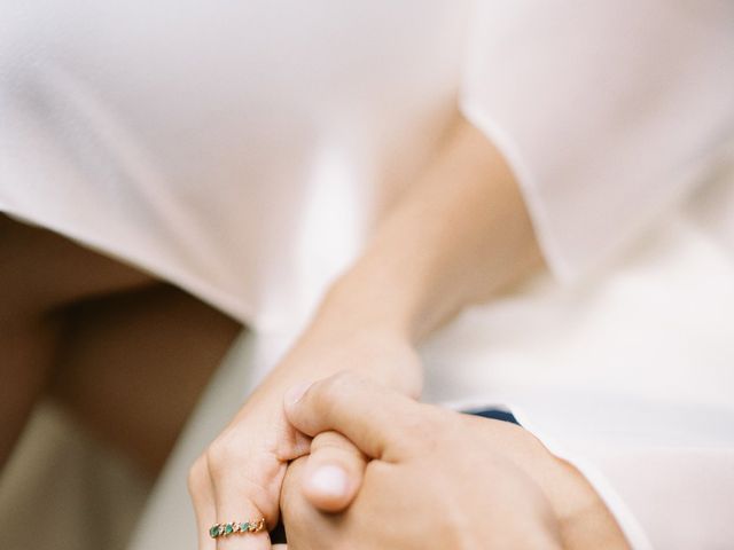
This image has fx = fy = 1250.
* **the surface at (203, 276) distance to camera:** 0.536 metres
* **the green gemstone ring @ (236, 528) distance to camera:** 0.427 metres
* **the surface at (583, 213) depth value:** 0.535 metres
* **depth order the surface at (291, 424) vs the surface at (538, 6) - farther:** the surface at (538, 6)
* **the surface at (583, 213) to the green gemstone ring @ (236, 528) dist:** 0.207 metres
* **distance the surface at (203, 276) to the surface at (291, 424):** 0.113 metres
